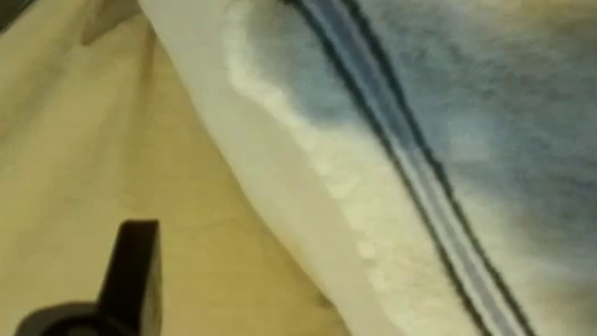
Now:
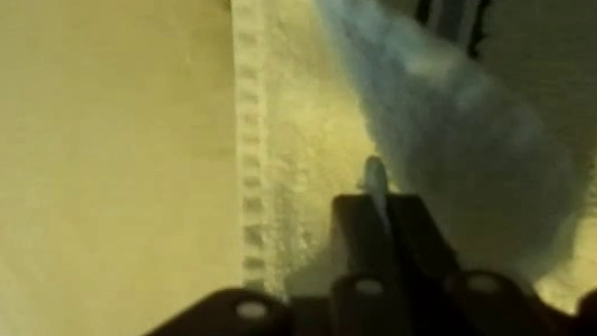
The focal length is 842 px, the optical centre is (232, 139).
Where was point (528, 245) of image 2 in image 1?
out of view
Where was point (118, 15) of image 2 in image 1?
[198, 322]
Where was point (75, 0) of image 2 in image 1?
hidden
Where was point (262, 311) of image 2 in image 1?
on the gripper
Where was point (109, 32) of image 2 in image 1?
out of view
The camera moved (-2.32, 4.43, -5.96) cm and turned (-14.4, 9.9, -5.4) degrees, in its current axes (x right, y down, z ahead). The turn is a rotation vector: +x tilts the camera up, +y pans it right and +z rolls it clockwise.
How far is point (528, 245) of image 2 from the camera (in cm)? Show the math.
Same point in image 1: out of view, so can't triangulate
Depth by eye ≈ 18.3 cm
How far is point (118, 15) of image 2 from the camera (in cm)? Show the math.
Same point in image 1: (198, 322)
Lens distortion: small
Without the rotation = (198, 322) rotated by (14.4, -9.9, 5.4) degrees = (44, 98)
Parallax in y = 98 - 15 = 83 px
Pixels from centre = 98 - 139 = -41 px
Depth = (focal length * move down - pixels from centre * move ahead) / parallax = (842 * 4.43 - (-41) * (-5.96)) / 83 = (3730.06 - 244.36) / 83 = 3485.7 / 83 = 42.0 cm
